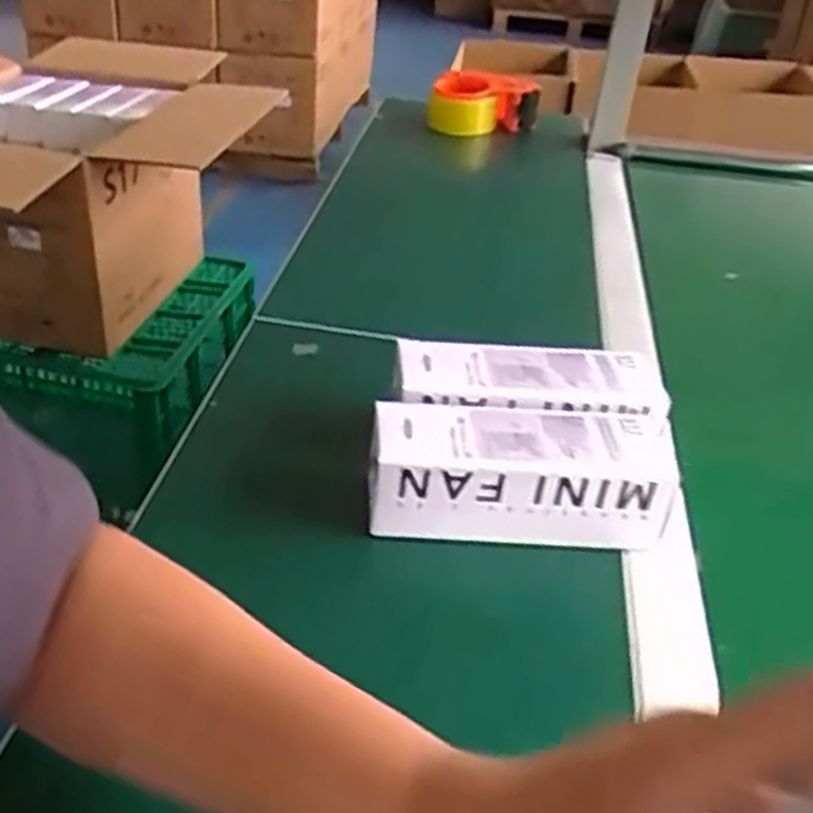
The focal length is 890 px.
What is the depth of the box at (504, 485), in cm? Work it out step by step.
Endpoints: (369, 470), (679, 487)
Real span ≈ 19.5 cm
Span in pixels = √((679 − 369)² + (487 − 470)²) = 310 px
Distance = focal length × real span ÷ span in pixels = 890 × 19.5 ÷ 310 = 56.0 cm
